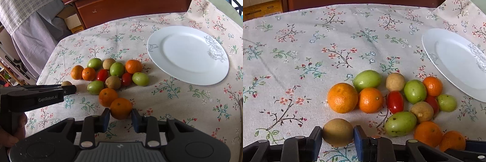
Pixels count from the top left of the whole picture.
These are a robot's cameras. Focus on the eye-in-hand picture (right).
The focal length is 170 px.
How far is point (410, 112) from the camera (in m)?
0.179
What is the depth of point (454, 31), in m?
0.362
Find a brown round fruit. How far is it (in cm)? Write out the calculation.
Pixel: (337, 132)
Endpoints: (337, 118), (337, 147)
Span in pixels = 147 - 118 = 29 px
True span ≈ 2.6 cm
Distance from the camera = focal length · true span / span in pixels = 170 · 2.6 / 29 = 15.2 cm
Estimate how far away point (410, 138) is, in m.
0.174
